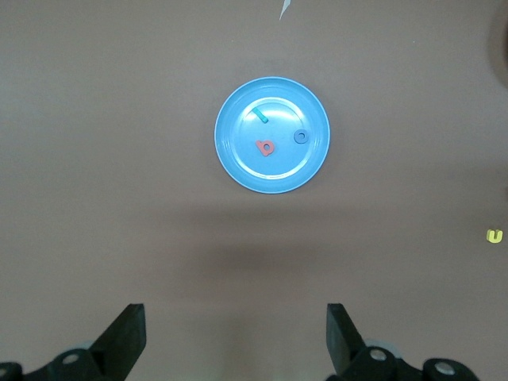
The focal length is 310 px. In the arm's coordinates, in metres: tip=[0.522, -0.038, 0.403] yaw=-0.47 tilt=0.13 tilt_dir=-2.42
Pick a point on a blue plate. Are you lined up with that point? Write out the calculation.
Blue plate: at (272, 126)
Where the gripper would land: (260, 183)
Offset right in the picture ≈ 0.022 m
Offset up in the picture ≈ 0.100 m
Picture right, in the arm's axes = (cos(yaw), sin(yaw)) = (cos(-0.47), sin(-0.47)) = (0.892, -0.453)
Picture up, in the arm's axes = (-sin(yaw), cos(yaw)) = (0.453, 0.892)
Move = offset right × picture right + offset up × picture up = 0.022 × (0.892, -0.453) + 0.100 × (0.453, 0.892) = (0.065, 0.079) m
Target = tip + move = (0.522, -0.038) + (0.065, 0.079) = (0.587, 0.041) m
Distance to move = √(0.065² + 0.079²) = 0.102 m
Lined up (within 0.02 m)? 0.102 ≥ 0.02, so no
